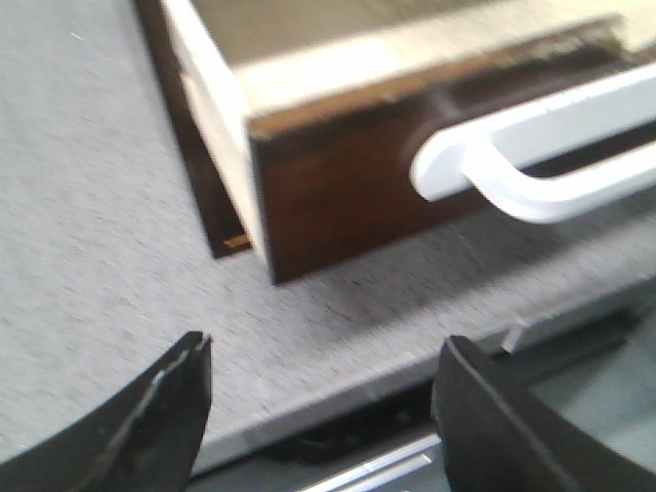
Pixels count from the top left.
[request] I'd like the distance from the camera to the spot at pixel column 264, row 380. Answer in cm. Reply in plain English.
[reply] The estimated depth of the spot at pixel column 264, row 380 from the camera is 29.3 cm.
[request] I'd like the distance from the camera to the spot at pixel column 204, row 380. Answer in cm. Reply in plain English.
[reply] The estimated depth of the spot at pixel column 204, row 380 from the camera is 10.3 cm.
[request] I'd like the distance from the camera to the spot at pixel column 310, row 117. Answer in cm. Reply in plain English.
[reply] The estimated depth of the spot at pixel column 310, row 117 from the camera is 14.6 cm.
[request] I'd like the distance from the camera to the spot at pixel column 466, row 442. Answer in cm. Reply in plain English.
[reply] The estimated depth of the spot at pixel column 466, row 442 from the camera is 9.7 cm.
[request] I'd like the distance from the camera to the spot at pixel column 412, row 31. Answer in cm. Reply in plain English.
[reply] The estimated depth of the spot at pixel column 412, row 31 from the camera is 31.3 cm.
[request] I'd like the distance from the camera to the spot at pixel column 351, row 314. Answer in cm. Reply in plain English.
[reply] The estimated depth of the spot at pixel column 351, row 314 from the camera is 31.9 cm.
